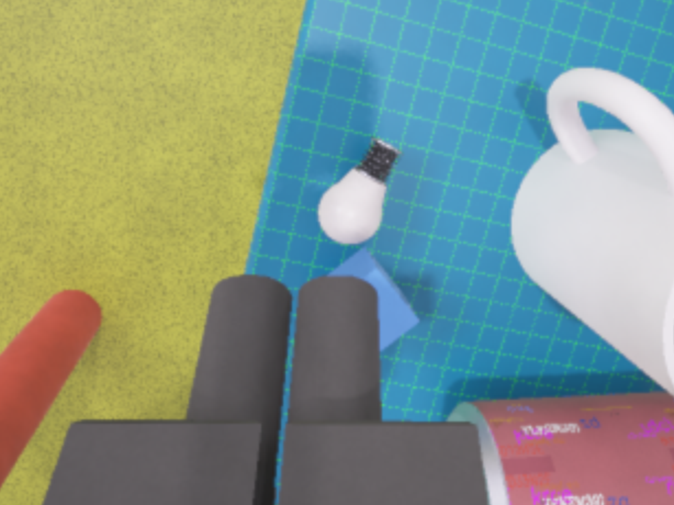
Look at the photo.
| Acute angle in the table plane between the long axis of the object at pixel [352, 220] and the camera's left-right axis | 61 degrees |
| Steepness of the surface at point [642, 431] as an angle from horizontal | 71 degrees |
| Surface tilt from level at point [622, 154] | 90 degrees |
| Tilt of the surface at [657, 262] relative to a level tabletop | 90 degrees |
